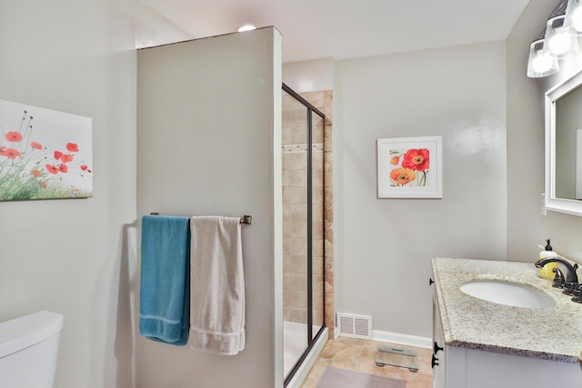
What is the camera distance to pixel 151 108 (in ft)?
6.26

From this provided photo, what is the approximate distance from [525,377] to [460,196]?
6.20 feet

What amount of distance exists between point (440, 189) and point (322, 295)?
1.33 m

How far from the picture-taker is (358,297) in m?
2.96

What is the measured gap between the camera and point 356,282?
2.97 metres

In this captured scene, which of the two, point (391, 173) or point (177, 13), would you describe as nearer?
point (177, 13)

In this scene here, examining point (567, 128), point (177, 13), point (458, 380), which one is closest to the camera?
point (458, 380)

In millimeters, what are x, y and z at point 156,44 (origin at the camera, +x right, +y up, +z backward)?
(-843, 940, -2096)

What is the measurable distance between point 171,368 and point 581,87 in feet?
8.18

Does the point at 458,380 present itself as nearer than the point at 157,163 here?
Yes

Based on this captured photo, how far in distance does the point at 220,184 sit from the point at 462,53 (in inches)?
87.4

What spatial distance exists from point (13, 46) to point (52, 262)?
2.93ft

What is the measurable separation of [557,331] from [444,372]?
1.25 feet

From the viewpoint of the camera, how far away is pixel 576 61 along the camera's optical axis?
5.04 ft

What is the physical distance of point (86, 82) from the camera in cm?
161

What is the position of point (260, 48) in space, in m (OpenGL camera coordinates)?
(-0.15, 0.73, -1.67)

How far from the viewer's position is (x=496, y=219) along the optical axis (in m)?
2.59

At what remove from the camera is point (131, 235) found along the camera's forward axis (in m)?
1.91

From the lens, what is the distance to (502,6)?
6.90ft

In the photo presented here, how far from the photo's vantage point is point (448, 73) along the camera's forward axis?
2689mm

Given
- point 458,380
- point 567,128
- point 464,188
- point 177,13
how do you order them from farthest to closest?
1. point 464,188
2. point 177,13
3. point 567,128
4. point 458,380

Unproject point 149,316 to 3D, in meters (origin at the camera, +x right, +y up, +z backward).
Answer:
(-0.76, -0.65, -1.78)

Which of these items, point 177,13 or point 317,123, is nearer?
point 177,13
